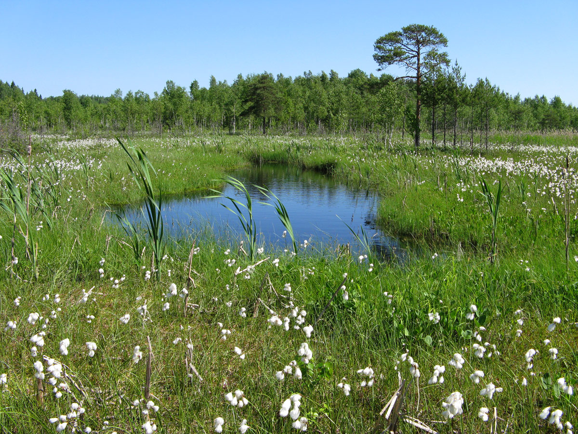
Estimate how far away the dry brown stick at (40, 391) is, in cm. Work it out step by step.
Edges: (40, 379), (39, 404)
True size: about 13.2 cm
Size in pixels = sqrt((40 - 39)^2 + (404 - 379)^2) = 25 px
Focal length: about 390 px
Distance = focal length * true size / size in pixels = 390 * 13.2 / 25 = 205.9 cm
